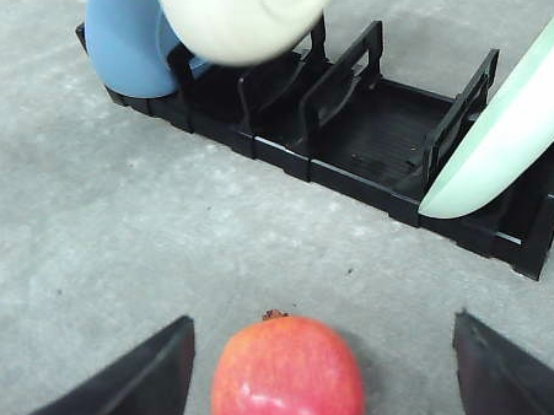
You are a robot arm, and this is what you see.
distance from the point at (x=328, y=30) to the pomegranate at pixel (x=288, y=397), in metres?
About 0.393 m.
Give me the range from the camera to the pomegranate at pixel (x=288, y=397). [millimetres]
It's roughly 253 mm from the lens.
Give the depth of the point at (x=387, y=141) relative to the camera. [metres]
Estimated at 0.425 m.
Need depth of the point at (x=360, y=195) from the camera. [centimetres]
About 39.7 cm from the camera.
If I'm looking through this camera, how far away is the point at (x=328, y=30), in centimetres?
About 54.4 cm.
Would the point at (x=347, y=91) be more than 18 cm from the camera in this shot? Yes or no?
Yes
